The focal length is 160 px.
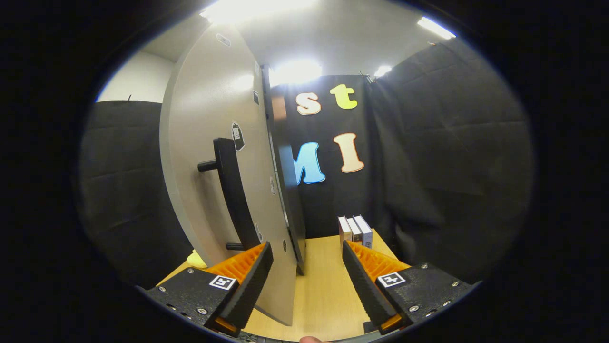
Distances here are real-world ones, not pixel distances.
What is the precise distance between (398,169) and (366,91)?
2.274 feet

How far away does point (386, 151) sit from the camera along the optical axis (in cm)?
89.1

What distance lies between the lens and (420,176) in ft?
2.219

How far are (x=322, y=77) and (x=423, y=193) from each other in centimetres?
110.9

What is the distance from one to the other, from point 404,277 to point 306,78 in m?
1.265

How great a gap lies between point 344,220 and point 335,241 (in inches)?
11.35

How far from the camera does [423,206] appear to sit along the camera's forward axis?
66.0 centimetres

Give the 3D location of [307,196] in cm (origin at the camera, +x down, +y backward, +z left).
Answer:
(13.7, -98.6, 1.4)

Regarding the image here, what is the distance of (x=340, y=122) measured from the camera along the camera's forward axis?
3.108ft

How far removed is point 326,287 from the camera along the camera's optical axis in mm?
421

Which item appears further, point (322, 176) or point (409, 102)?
point (322, 176)

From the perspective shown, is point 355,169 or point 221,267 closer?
point 221,267

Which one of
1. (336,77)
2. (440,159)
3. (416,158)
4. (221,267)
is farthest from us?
(336,77)

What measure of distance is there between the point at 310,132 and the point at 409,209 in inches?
31.93

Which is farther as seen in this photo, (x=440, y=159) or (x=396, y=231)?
(x=396, y=231)

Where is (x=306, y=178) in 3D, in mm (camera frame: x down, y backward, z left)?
(8, -976, 16)

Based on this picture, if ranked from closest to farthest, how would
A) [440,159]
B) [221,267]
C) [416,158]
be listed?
[221,267], [440,159], [416,158]

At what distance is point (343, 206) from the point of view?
3.207 ft

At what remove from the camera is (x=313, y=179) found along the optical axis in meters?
0.975

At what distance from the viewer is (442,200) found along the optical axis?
1.767 feet

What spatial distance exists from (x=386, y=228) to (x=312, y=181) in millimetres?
636

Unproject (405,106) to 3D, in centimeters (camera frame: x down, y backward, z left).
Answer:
(-46.2, -67.6, -54.8)

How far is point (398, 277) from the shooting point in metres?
0.063
